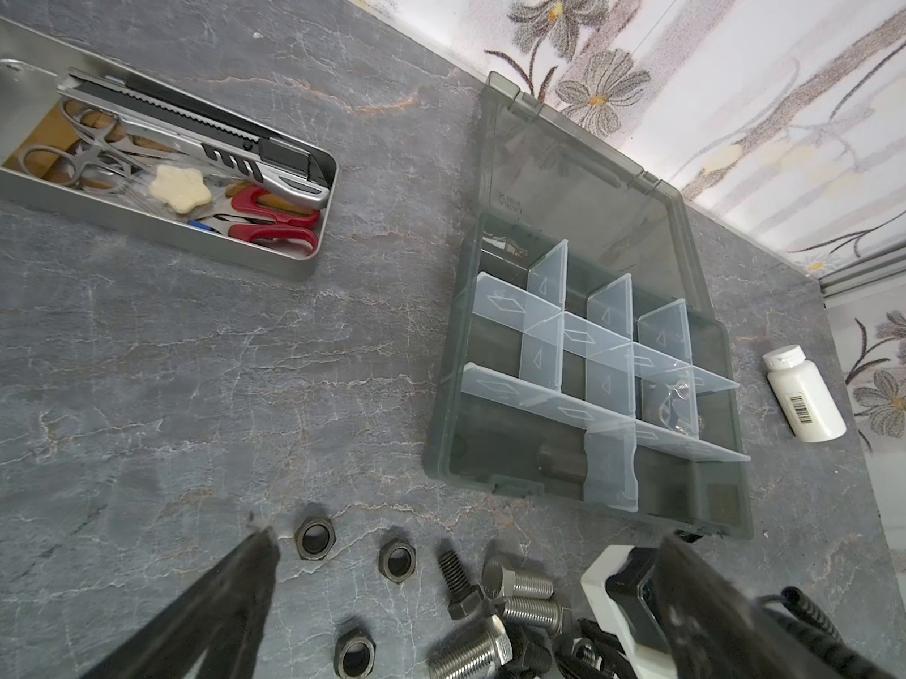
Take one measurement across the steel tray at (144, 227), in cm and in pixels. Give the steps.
Actual size ≈ 9.4 cm
Edge pixels: (92, 223), (142, 73)
Size in pixels = √((142 - 92)² + (223 - 73)²) = 158 px
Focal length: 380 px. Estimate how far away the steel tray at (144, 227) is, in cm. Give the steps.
Depth = focal length × actual size / size in pixels = 380 × 9.4 / 158 = 22.6 cm
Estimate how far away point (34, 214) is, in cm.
21.1
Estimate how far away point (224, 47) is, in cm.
29.2
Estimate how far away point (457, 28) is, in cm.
41.4
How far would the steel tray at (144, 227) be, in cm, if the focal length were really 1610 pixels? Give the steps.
Depth = focal length × actual size / size in pixels = 1610 × 9.4 / 158 = 95.8 cm
